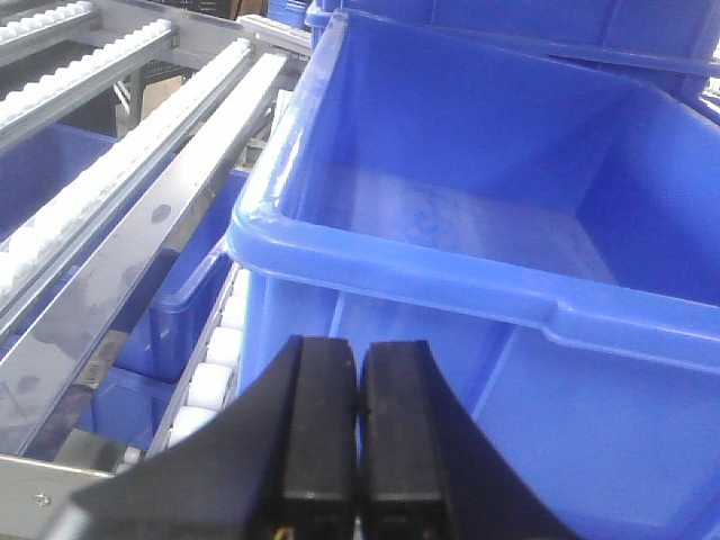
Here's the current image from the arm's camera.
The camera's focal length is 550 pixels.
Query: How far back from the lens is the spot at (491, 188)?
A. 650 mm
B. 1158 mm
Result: A. 650 mm
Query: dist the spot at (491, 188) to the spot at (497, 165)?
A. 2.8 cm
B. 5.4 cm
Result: A. 2.8 cm
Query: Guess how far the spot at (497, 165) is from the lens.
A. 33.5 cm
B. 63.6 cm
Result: B. 63.6 cm
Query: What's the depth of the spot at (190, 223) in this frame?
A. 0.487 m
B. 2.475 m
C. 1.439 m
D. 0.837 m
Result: A. 0.487 m
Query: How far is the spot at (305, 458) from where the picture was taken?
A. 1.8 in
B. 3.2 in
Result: B. 3.2 in
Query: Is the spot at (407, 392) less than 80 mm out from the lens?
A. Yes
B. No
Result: B. No
